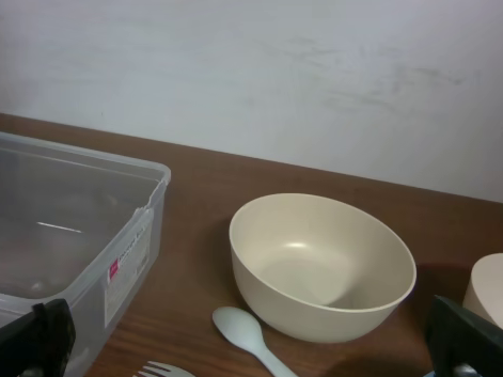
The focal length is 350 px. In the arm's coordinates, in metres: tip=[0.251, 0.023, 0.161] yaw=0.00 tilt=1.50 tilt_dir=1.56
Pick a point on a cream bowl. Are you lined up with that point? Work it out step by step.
Cream bowl: at (325, 270)
Spot straight below the gripper: below the picture
Gap right in the picture ≈ 0.112 m
Gap up in the picture ≈ 0.224 m
Picture right, in the arm's axes = (cos(yaw), sin(yaw)) = (cos(0.00), sin(0.00)) = (1.000, 0.000)
Picture up, in the arm's axes = (-sin(yaw), cos(yaw)) = (0.000, 1.000)
Move = gap right × picture right + gap up × picture up = 0.112 × (1.000, 0.000) + 0.224 × (0.000, 1.000) = (0.112, 0.224) m
Goal = tip + move = (0.251, 0.023) + (0.112, 0.224) = (0.363, 0.247) m
Distance to move = √(0.112² + 0.224²) = 0.250 m
Lined up (within 0.02 m)? 0.250 ≥ 0.02, so no
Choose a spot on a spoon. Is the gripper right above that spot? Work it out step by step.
Spoon: at (237, 325)
Spot straight below the gripper: below the picture
Gap right in the picture ≈ 0.017 m
Gap up in the picture ≈ 0.137 m
Picture right, in the arm's axes = (cos(yaw), sin(yaw)) = (cos(0.00), sin(0.00)) = (1.000, 0.000)
Picture up, in the arm's axes = (-sin(yaw), cos(yaw)) = (0.000, 1.000)
Move = gap right × picture right + gap up × picture up = 0.017 × (1.000, 0.000) + 0.137 × (0.000, 1.000) = (0.017, 0.137) m
Goal = tip + move = (0.251, 0.023) + (0.017, 0.137) = (0.268, 0.160) m
Distance to move = √(0.017² + 0.137²) = 0.138 m
Lined up (within 0.02 m)? 0.138 ≥ 0.02, so no
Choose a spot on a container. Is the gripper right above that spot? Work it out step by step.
Container: at (54, 238)
Spot straight below the gripper: below the picture
Gap right in the picture ≈ -0.181 m
Gap up in the picture ≈ 0.232 m
Picture right, in the arm's axes = (cos(yaw), sin(yaw)) = (cos(0.00), sin(0.00)) = (1.000, 0.000)
Picture up, in the arm's axes = (-sin(yaw), cos(yaw)) = (0.000, 1.000)
Move = gap right × picture right + gap up × picture up = -0.181 × (1.000, 0.000) + 0.232 × (0.000, 1.000) = (-0.181, 0.232) m
Goal = tip + move = (0.251, 0.023) + (-0.181, 0.232) = (0.070, 0.255) m
Distance to move = √((-0.181)² + 0.232²) = 0.294 m
Lined up (within 0.02 m)? 0.294 ≥ 0.02, so no
